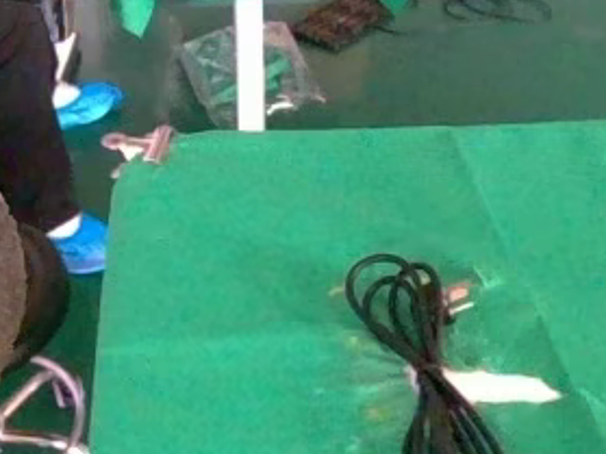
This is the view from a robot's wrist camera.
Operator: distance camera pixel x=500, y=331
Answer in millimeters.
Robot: 728 mm
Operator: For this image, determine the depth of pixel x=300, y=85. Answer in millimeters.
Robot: 2281 mm
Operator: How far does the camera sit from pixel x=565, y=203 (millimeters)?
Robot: 853 mm
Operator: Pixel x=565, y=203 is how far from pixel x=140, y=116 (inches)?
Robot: 59.2 in
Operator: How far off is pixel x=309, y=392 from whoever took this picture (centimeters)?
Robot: 67.4 cm
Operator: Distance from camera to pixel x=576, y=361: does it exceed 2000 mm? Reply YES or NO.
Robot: NO
